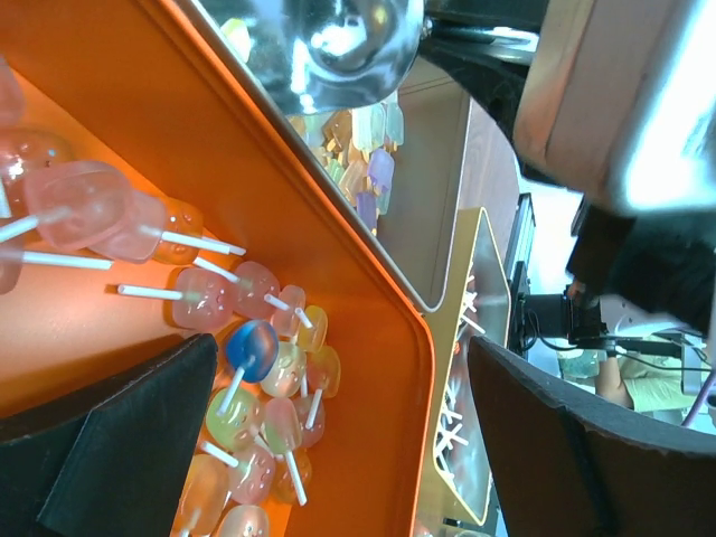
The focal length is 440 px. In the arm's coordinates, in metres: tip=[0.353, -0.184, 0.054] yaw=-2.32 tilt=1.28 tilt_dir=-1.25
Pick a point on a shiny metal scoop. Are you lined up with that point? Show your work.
Shiny metal scoop: at (339, 73)
Where the gripper would land, going straight down: (270, 343)
Error right in the image ≈ -0.001 m
Error up in the image ≈ 0.100 m
Image right, in the arm's axes = (cos(yaw), sin(yaw)) = (cos(-2.32), sin(-2.32)) = (-0.681, -0.732)
Image up, in the arm's axes = (-sin(yaw), cos(yaw)) = (0.732, -0.681)
Move = error right × image right + error up × image up = -0.001 × (-0.681, -0.732) + 0.100 × (0.732, -0.681) = (0.074, -0.067) m
Goal = tip + move = (0.353, -0.184) + (0.074, -0.067) = (0.427, -0.251) m
Length of the move = √(0.074² + (-0.067)²) = 0.100 m
Lined up (within 0.02 m)? 0.100 ≥ 0.02, so no
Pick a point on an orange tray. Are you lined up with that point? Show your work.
Orange tray: at (120, 77)
Where the gripper would land, going straight down: (270, 343)
Error right in the image ≈ -0.076 m
Error up in the image ≈ 0.061 m
Image right, in the arm's axes = (cos(yaw), sin(yaw)) = (cos(-2.32), sin(-2.32)) = (-0.681, -0.732)
Image up, in the arm's axes = (-sin(yaw), cos(yaw)) = (0.732, -0.681)
Move = error right × image right + error up × image up = -0.076 × (-0.681, -0.732) + 0.061 × (0.732, -0.681) = (0.096, 0.014) m
Goal = tip + move = (0.353, -0.184) + (0.096, 0.014) = (0.449, -0.170) m
Length of the move = √(0.096² + 0.014²) = 0.097 m
Lined up (within 0.02 m)? 0.097 ≥ 0.02, so no
